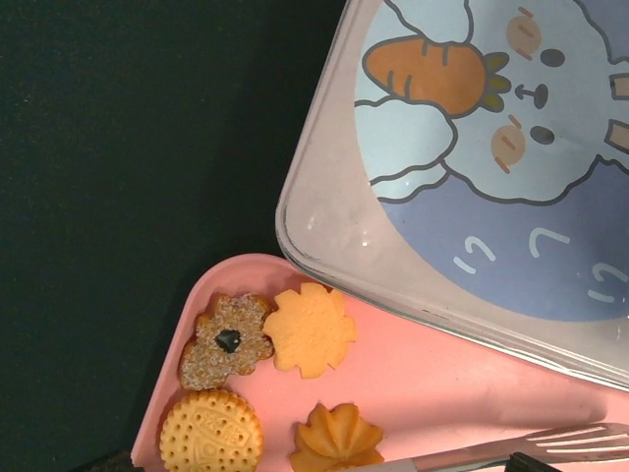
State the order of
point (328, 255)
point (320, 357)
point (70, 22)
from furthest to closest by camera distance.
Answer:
point (70, 22)
point (320, 357)
point (328, 255)

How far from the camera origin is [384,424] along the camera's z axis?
210 mm

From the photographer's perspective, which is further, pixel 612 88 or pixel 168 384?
pixel 168 384

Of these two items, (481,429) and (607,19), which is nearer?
(607,19)

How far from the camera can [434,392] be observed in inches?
8.33

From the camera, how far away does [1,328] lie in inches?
8.34

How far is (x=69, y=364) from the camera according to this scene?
211 millimetres

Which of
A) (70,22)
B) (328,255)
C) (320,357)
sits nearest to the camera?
(328,255)

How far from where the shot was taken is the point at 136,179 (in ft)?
0.710

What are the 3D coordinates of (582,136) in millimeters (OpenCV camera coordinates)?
(103, -38, 162)

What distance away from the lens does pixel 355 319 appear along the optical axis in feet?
0.691

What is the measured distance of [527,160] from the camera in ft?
0.526

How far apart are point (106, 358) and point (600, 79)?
0.252 m

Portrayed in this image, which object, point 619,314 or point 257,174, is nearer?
point 619,314

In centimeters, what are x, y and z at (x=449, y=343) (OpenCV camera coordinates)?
(6.7, 5.4, 21.2)

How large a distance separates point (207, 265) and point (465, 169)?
12.9 centimetres

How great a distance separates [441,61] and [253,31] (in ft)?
0.348

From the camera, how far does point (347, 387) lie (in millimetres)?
211

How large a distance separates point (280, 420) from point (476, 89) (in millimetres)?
173

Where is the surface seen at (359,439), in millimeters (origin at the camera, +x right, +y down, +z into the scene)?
(21, 97, 202)

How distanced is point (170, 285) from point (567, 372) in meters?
0.177

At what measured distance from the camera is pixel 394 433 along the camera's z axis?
21.0 centimetres
